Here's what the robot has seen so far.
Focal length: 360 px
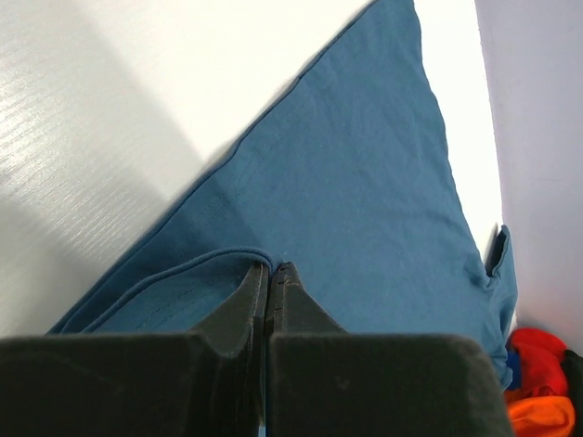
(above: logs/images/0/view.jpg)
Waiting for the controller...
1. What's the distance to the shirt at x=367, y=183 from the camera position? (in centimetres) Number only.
29.7
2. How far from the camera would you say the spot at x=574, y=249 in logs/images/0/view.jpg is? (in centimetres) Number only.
55.4
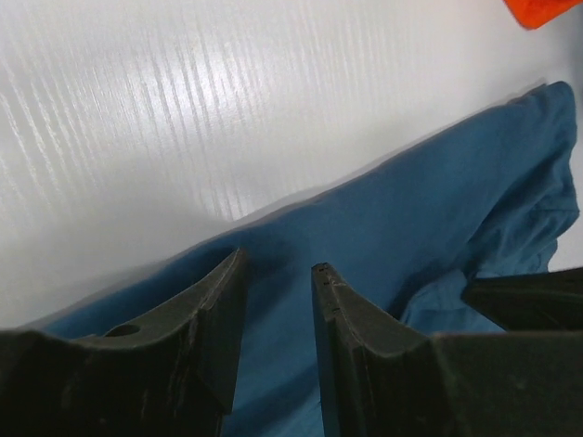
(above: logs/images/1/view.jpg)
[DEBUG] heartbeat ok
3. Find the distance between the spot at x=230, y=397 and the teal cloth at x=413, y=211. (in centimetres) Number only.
14.1
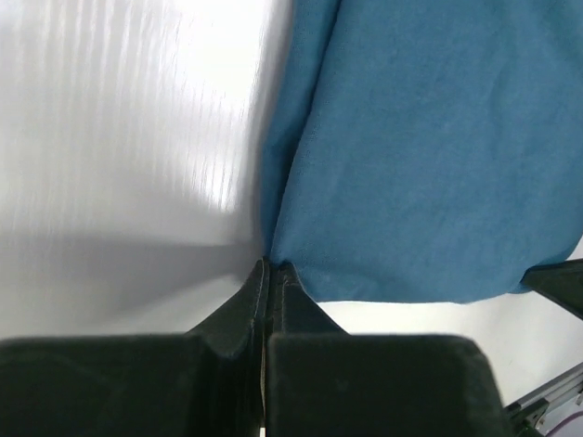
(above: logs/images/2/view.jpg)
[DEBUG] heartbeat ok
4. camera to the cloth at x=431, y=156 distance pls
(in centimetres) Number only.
17.3
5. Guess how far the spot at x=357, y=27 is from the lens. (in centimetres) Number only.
13.0
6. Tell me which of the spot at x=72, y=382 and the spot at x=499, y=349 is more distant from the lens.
spot at x=499, y=349
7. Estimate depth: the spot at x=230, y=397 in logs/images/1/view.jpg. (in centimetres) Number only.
11.2
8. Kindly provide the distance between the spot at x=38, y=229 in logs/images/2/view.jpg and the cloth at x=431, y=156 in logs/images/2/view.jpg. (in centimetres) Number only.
16.0
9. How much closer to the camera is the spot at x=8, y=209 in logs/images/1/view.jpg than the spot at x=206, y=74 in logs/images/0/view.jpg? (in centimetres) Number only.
8.1
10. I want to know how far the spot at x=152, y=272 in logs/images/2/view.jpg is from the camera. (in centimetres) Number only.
13.2
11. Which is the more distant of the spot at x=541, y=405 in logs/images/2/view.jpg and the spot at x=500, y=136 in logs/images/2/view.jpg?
spot at x=541, y=405 in logs/images/2/view.jpg
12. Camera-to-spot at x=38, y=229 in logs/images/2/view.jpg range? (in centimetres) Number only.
10.8
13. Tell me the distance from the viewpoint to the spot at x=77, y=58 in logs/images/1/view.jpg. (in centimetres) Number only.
11.0
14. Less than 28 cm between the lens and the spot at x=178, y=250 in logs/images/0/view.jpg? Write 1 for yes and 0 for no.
1
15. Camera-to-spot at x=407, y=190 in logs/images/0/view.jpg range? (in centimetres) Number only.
34.2
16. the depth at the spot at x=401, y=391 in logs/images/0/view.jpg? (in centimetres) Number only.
3.1
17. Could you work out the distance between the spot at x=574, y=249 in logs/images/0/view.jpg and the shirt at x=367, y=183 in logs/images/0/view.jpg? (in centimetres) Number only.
46.3
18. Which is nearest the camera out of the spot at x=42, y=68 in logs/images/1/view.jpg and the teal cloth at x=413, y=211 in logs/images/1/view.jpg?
spot at x=42, y=68 in logs/images/1/view.jpg
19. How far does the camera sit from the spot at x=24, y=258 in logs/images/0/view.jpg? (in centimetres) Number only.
14.2
